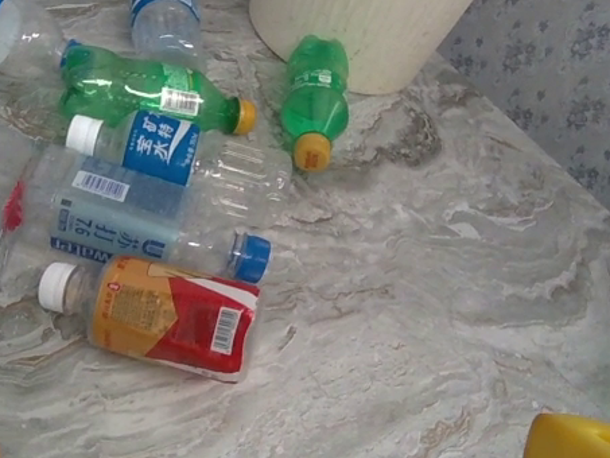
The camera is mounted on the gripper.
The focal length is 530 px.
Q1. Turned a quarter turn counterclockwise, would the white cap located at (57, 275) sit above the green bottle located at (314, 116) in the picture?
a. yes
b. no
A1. b.

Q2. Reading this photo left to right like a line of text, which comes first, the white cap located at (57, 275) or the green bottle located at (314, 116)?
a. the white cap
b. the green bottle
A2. a.

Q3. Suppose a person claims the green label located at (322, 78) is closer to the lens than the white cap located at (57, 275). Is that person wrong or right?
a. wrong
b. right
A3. a.

